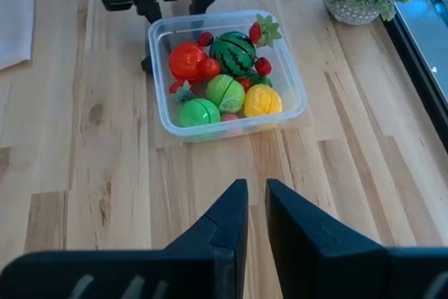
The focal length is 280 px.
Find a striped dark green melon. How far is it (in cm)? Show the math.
Pixel: (232, 48)
Edge pixels: (221, 36), (247, 72)
Apparent size = sqrt((247 - 221)**2 + (72 - 36)**2) = 44 px
Actual size ~ 6.3 cm
Depth = focal length * actual size / apparent size = 280 * 6.3 / 44 = 40.1 cm
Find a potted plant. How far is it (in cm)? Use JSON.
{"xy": [357, 1], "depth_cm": 43.5}
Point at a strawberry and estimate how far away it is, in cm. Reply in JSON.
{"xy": [261, 63], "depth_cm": 40.1}
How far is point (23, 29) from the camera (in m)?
0.443
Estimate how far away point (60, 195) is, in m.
0.342
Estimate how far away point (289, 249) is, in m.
0.074
